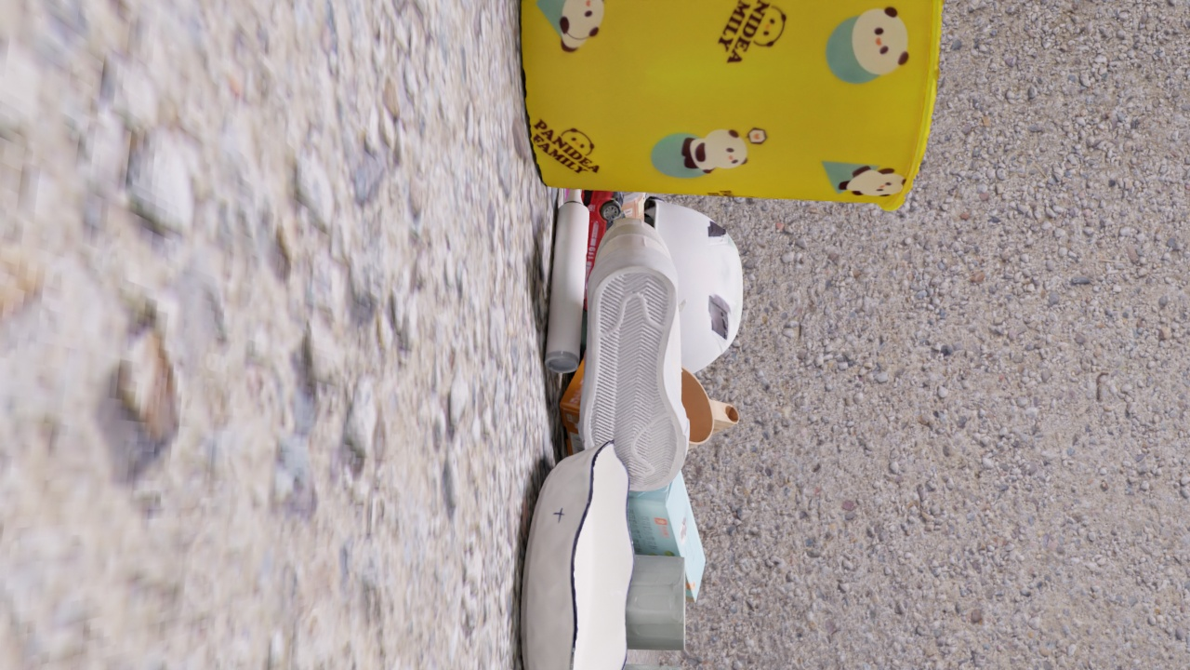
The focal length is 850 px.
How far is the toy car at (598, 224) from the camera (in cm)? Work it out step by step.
Opposite edges: (584, 191), (584, 310)
Actual span ≈ 10.8 cm
Apparent span = 310 - 191 = 119 px
Distance from the camera = focal length × actual span / apparent span = 850 × 10.8 / 119 = 77.1 cm
